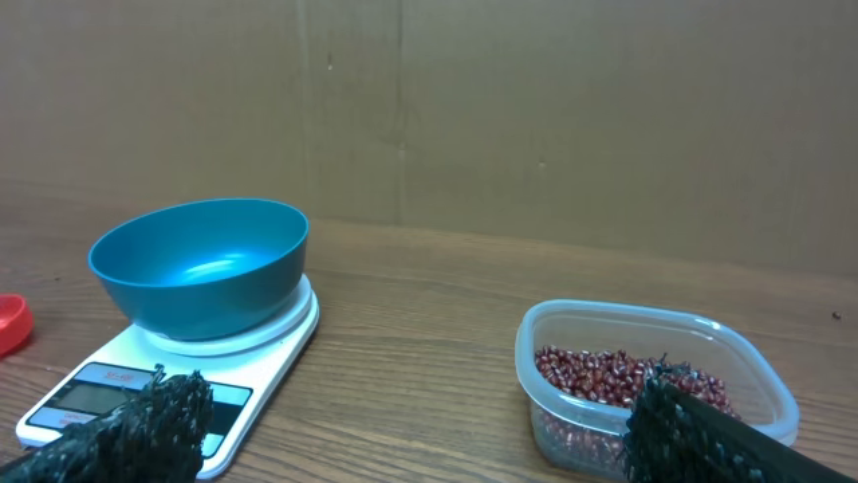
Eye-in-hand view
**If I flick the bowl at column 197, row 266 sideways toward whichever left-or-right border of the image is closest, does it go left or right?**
Left.

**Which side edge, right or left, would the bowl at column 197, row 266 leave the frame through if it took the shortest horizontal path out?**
Left.

